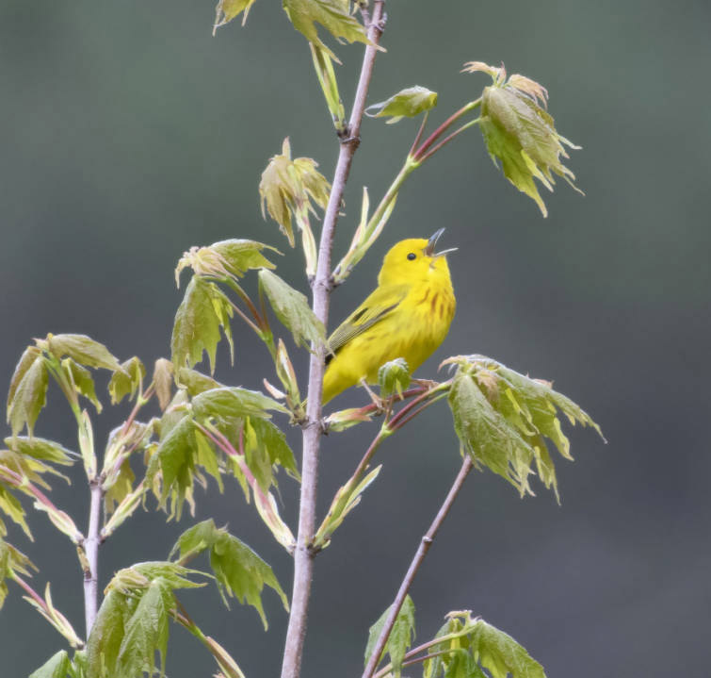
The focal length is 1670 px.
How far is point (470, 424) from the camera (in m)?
0.75
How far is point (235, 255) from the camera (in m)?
0.81
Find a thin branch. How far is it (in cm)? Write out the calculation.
Pixel: (91, 556)
Edge pixels: (88, 636), (95, 479)
Size in pixels = sqrt((95 - 88)^2 + (636 - 479)^2) = 157 px
Real size ≈ 8.0 cm
Distance = focal length * real size / size in pixels = 1670 * 8.0 / 157 = 85.1 cm
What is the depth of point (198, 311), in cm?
80.1
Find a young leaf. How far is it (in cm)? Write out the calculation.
Pixel: (521, 133)
Edge pixels: (479, 61), (547, 212)
Size in pixels = sqrt((547 - 479)^2 + (212 - 61)^2) = 166 px
Real size ≈ 8.0 cm
Distance = focal length * real size / size in pixels = 1670 * 8.0 / 166 = 80.5 cm
